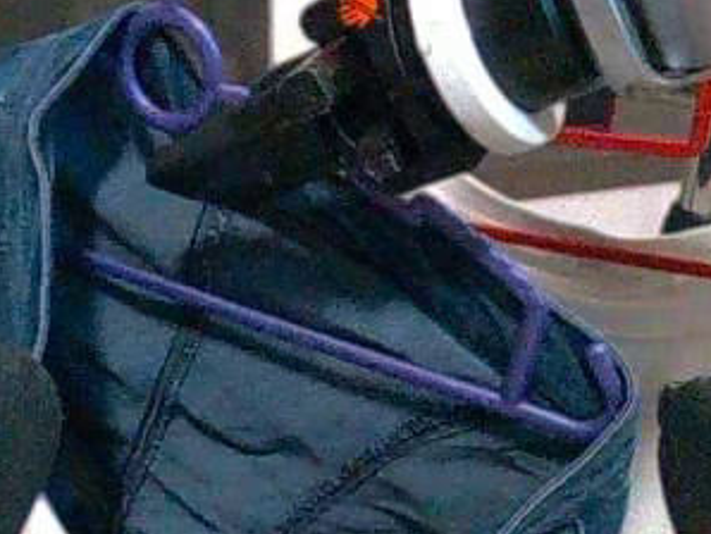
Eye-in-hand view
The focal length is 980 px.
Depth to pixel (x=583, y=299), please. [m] The distance from the camera to pixel (x=583, y=299) is 0.367 m.
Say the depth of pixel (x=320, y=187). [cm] Pixel (x=320, y=187) lies at roughly 30.4 cm from the camera.
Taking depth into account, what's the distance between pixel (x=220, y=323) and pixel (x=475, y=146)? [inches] The 3D distance between pixel (x=220, y=323) and pixel (x=475, y=146) comes to 5.0 in.
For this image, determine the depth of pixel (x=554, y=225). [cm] Along the camera's viewing axis, pixel (x=554, y=225) is 34.7 cm out.
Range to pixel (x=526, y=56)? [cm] Measured from the camera, pixel (x=526, y=56) is 22.5 cm away.
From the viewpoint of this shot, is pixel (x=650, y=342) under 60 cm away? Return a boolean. True
